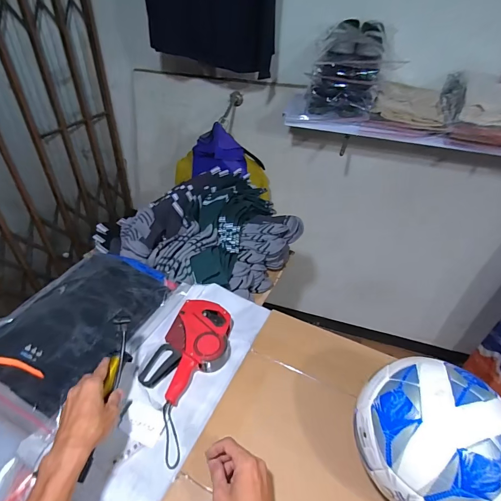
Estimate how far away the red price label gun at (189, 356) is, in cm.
65.2
